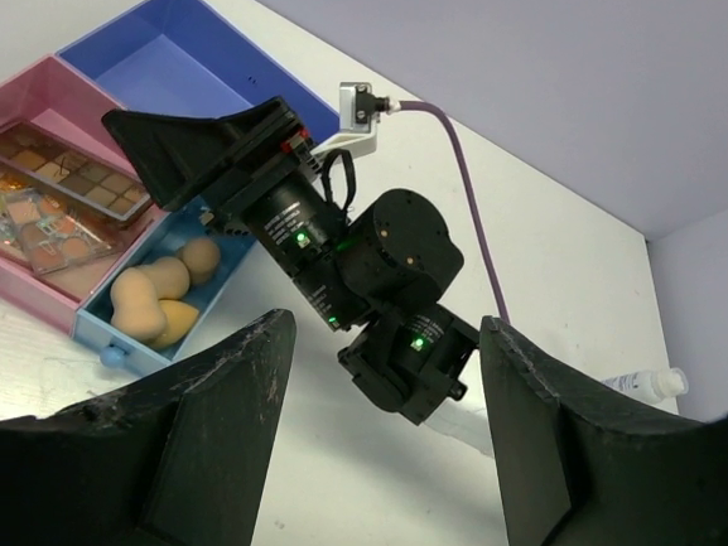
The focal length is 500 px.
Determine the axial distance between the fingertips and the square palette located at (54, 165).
That'd be 0.242 m.
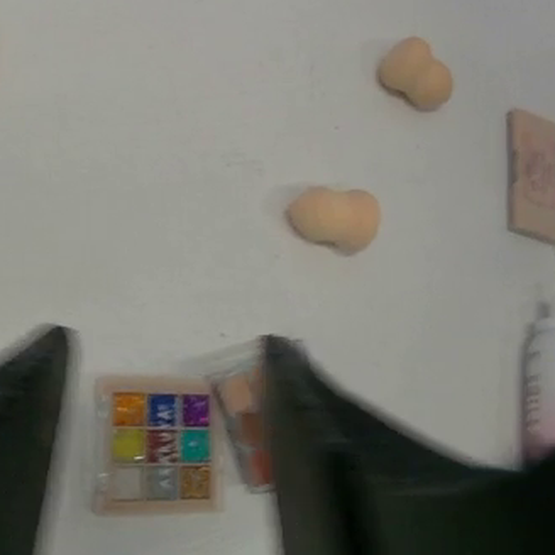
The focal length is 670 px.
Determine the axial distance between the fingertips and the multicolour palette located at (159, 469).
That'd be 0.063 m.
